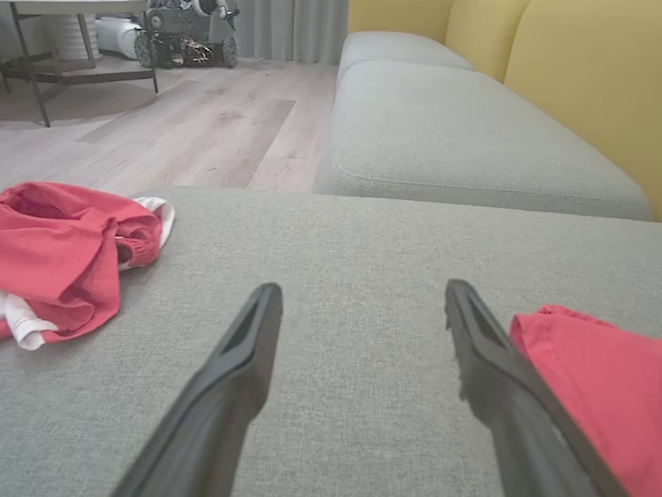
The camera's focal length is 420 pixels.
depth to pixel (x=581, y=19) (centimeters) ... 100.0
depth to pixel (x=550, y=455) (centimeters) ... 5.8
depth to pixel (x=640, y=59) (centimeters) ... 76.5
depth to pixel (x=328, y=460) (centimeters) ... 21.0
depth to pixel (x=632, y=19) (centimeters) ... 80.5
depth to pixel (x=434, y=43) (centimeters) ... 222.8
